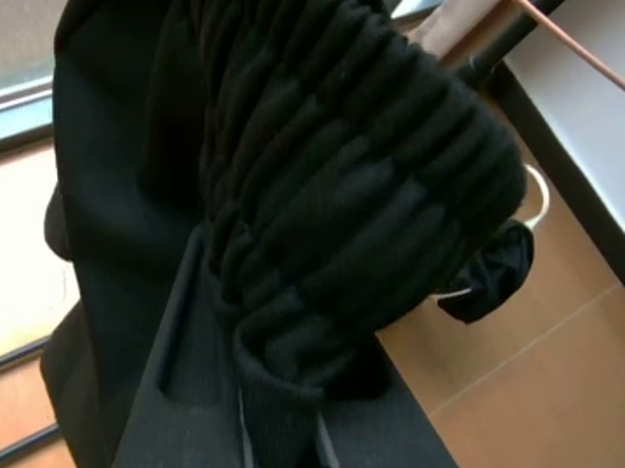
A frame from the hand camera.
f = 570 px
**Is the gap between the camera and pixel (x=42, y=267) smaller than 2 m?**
yep

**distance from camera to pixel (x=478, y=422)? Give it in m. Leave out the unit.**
1.40

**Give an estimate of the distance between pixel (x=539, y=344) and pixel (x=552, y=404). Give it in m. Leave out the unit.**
0.15

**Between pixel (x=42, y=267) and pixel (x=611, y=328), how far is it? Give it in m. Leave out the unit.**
1.49

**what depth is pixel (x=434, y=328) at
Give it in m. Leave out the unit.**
1.44

